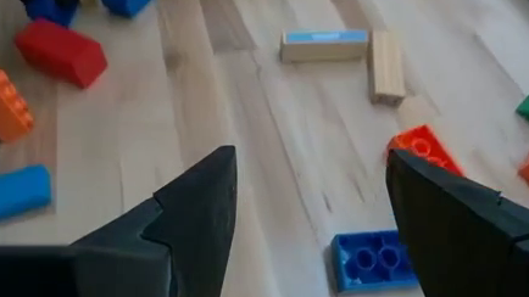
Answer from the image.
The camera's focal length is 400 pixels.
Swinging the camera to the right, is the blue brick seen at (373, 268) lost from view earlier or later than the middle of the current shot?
Later.
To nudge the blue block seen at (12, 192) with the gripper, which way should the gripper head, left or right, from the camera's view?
Left.
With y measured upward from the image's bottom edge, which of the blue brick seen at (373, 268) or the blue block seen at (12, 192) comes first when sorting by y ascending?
The blue brick.
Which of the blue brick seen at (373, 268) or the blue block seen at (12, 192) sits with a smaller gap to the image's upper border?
The blue block.
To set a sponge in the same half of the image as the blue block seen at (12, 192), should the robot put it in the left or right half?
Left.
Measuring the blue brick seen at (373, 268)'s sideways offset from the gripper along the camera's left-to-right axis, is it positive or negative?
Positive.
